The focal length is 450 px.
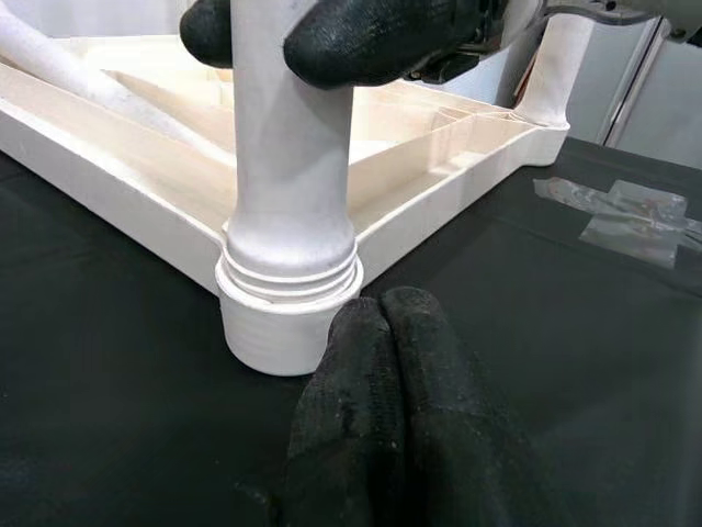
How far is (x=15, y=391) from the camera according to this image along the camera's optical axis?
0.145 m

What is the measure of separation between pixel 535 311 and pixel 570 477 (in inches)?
3.83

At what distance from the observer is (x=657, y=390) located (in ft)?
0.611

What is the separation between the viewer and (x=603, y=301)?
24.7cm

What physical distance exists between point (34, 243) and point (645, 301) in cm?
32.7

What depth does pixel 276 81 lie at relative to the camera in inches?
4.21

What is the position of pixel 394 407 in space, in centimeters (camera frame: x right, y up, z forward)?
(0.5, -2.0, 6.2)

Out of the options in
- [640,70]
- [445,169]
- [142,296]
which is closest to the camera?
[142,296]

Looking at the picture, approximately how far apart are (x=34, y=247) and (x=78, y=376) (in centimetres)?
9.1

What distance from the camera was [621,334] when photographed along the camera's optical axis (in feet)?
0.726

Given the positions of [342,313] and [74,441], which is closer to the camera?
[342,313]

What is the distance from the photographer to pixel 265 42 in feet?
0.321

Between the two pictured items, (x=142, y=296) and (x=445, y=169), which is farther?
(x=445, y=169)

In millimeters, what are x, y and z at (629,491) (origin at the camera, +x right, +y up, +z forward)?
(87, -73, 141)

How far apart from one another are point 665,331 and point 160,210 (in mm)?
254

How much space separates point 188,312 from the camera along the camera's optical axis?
184mm

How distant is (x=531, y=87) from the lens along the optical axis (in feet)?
1.458

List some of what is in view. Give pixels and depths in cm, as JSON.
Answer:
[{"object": "round threaded corner socket", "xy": [286, 318], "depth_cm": 14.4}]
